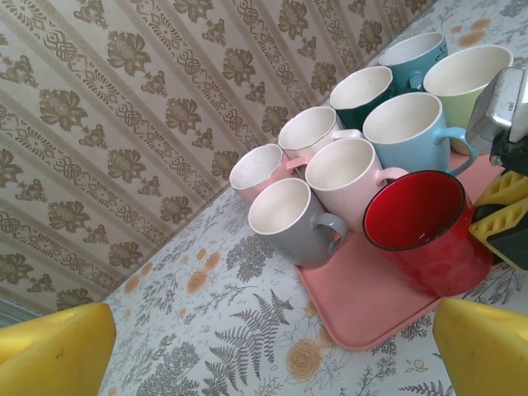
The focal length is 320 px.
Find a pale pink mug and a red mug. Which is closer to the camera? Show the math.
Pale pink mug: pixel (265, 165), depth ≈ 44.3 cm
Red mug: pixel (417, 220), depth ≈ 32.9 cm
Compare the depths: 32.9 < 44.3
Closer: red mug
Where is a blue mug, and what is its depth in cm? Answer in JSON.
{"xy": [409, 61], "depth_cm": 38.8}
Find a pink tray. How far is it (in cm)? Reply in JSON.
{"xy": [364, 300], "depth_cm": 34.6}
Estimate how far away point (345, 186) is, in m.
0.325
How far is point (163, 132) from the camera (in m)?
0.602
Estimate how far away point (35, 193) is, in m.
0.552
